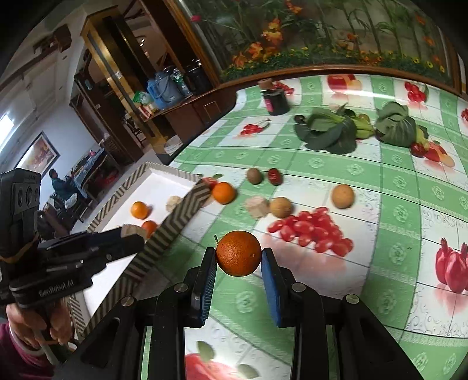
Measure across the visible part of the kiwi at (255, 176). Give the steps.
Real span ~ 2.6 cm
Opposite edges: (248, 169), (261, 182)
Span in pixels = sqrt((261 - 248)**2 + (182 - 169)**2) = 18 px
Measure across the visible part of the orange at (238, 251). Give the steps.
Real span ~ 3.1 cm
Opposite edges: (237, 230), (240, 277)
Span in pixels = sqrt((240 - 237)**2 + (277 - 230)**2) = 47 px
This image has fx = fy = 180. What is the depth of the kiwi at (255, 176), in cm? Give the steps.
Depth = focal length * real span / span in pixels = 180 * 2.6 / 18 = 26.0 cm
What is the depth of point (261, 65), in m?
0.931
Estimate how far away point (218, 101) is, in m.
1.273
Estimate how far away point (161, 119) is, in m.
1.798
